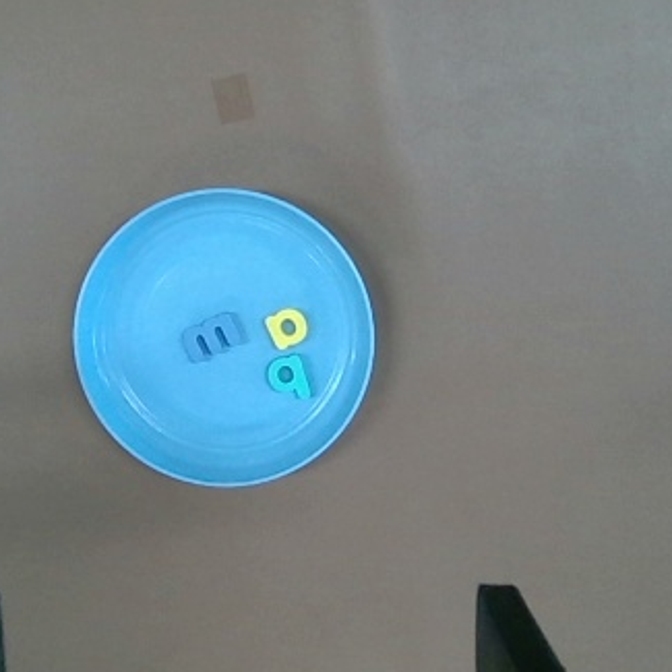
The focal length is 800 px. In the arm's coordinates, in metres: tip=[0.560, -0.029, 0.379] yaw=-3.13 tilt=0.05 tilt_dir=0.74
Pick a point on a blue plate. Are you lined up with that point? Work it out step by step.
Blue plate: pixel (226, 321)
Going straight down, the gripper lands at: (299, 325)
Gap right in the image ~ -0.049 m
Gap up in the image ~ 0.004 m
Image right, in the arm's axes = (cos(yaw), sin(yaw)) = (cos(-3.13), sin(-3.13)) = (-1.000, -0.012)
Image up, in the arm's axes = (-sin(yaw), cos(yaw)) = (0.012, -1.000)
Move = gap right * image right + gap up * image up = -0.049 * (-1.000, -0.012) + 0.004 * (0.012, -1.000) = (0.049, -0.003) m
Goal = tip + move = (0.560, -0.029) + (0.049, -0.003) = (0.609, -0.032) m
Distance to move = sqrt(0.049**2 + (-0.003)**2) = 0.049 m
Lined up (within 0.02 m)? 0.049 >= 0.02, so no
